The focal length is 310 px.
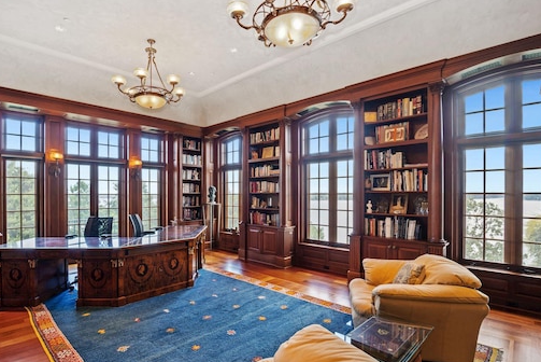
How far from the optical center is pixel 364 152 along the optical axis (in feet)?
17.4

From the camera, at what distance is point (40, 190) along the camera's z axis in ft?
18.1

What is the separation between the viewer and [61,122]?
18.8ft

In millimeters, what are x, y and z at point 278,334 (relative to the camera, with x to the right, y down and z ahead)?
(69, 1576, 3152)

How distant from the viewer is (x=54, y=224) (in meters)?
5.56

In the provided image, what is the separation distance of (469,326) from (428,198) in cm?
244

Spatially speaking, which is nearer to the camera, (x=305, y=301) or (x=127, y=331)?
(x=127, y=331)

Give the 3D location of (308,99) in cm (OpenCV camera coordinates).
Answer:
(67, -150, 603)

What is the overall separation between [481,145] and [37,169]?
7303mm

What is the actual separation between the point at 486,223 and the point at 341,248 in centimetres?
222

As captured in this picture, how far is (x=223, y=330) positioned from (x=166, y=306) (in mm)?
1010

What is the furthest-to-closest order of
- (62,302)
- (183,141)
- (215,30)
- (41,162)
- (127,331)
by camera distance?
(183,141), (41,162), (215,30), (62,302), (127,331)

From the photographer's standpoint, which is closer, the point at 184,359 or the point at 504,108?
the point at 184,359

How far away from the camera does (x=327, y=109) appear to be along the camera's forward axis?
6186 mm

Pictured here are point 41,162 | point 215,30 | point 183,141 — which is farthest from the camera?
point 183,141

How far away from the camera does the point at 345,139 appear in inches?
238

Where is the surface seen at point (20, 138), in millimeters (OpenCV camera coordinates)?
(-4554, -775, 5383)

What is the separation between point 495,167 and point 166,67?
5393mm

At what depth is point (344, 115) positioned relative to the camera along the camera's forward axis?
19.9ft

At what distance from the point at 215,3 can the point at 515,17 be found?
11.3 feet

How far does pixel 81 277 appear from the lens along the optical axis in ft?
12.2

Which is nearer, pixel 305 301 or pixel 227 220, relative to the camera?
pixel 305 301

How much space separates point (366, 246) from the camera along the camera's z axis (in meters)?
5.25
